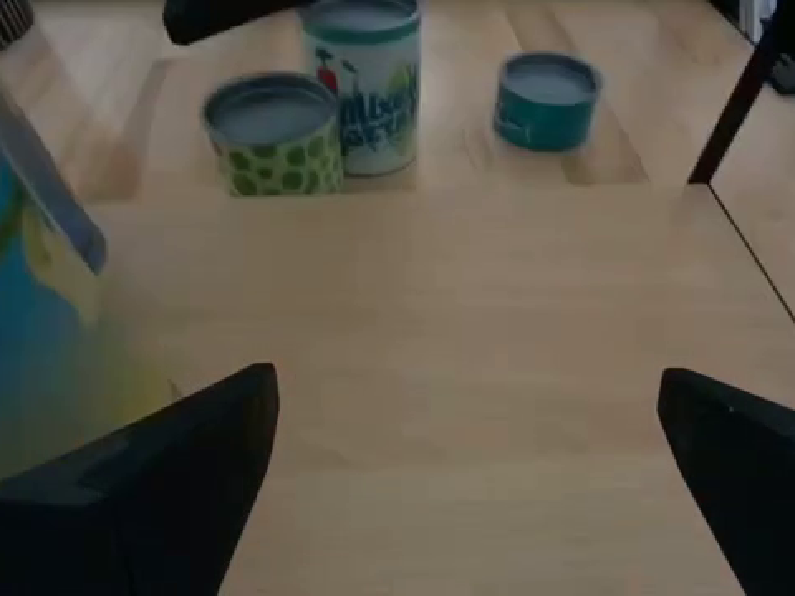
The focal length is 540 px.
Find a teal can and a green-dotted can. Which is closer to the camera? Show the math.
Teal can: at (549, 96), depth ≈ 32.2 cm
Green-dotted can: at (277, 134), depth ≈ 26.1 cm
Depths: 26.1 < 32.2
Closer: green-dotted can
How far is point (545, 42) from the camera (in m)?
0.432
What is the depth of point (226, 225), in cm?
22.2
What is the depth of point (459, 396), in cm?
17.5
